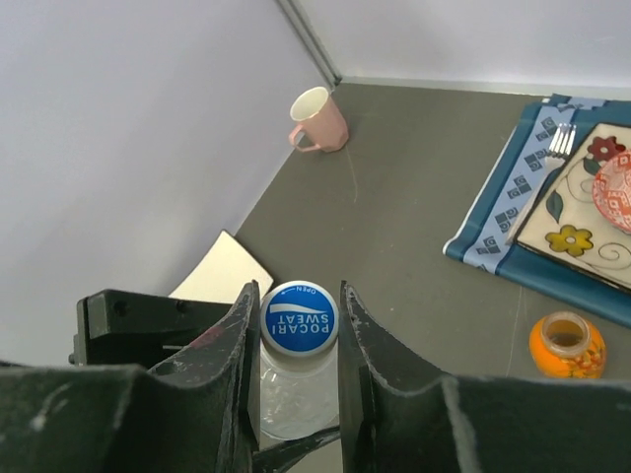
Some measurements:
> If a scanner bar swept this photo starting at its right side, which would it pass over later, the short orange bottle @ (568, 349) or the pink mug?
the pink mug
> If the image's left-right axis were reversed, which side of the pink mug would the short orange bottle @ (568, 349) be on: left or right?
left
> Pulled directly away from the camera, would the short orange bottle @ (568, 349) lead the way ahead of the pink mug?
no
> If the arm drove the camera straight at either of the pink mug or the short orange bottle @ (568, 349) at the same speed, which would leave more time to stop before impact?
the pink mug
